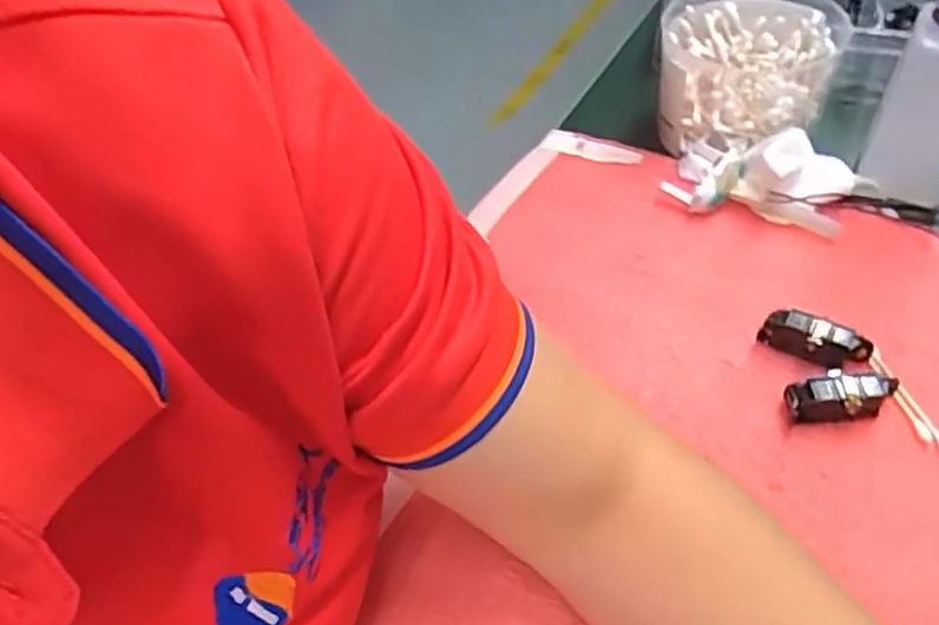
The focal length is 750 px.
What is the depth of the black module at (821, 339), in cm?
40.0
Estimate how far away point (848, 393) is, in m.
0.363
